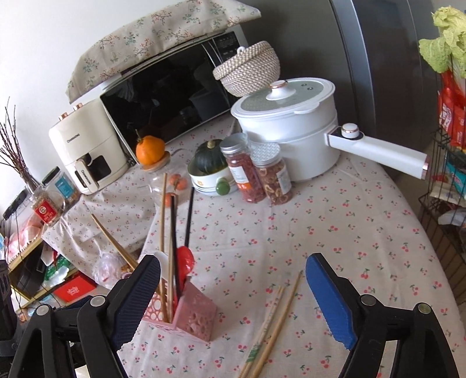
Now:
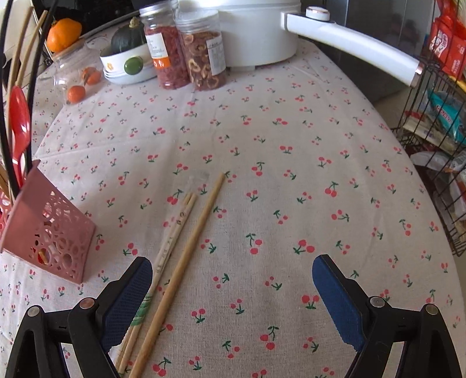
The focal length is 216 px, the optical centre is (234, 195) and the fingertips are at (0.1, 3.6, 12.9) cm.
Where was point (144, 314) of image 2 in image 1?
[254, 355]
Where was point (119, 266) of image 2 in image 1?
[237, 330]
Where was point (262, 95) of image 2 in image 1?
[320, 206]
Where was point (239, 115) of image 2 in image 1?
[306, 226]
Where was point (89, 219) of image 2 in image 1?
[214, 304]
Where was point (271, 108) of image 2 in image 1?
[326, 217]
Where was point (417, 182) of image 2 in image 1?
[428, 253]
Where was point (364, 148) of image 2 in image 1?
[389, 237]
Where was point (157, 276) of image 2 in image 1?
[263, 334]
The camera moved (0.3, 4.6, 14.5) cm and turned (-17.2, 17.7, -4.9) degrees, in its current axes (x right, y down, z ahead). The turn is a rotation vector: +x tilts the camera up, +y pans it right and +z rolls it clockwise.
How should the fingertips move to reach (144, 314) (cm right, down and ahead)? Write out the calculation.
Match in image 1: (254, 355)
Lens distortion: too large to triangulate
Estimated depth: about 14.2 cm
Right of the camera: about -7.2 cm
Down from the camera: about 9.5 cm
From the fingertips = (right, down, depth) - fingertips = (-7.2, 9.5, 14.2) - (0.1, 3.6, 12.9) = (-7.3, 5.9, 1.3) cm
Between the fingers? no
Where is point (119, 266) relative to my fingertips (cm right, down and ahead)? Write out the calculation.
Match in image 1: (237, 330)
Lens distortion: too large to triangulate
Estimated depth: about 16.7 cm
Right of the camera: about -10.4 cm
Down from the camera: about 6.4 cm
From the fingertips = (right, down, depth) - fingertips = (-10.4, 6.4, 16.7) - (0.1, 3.6, 12.9) = (-10.5, 2.8, 3.8) cm
Between the fingers? no
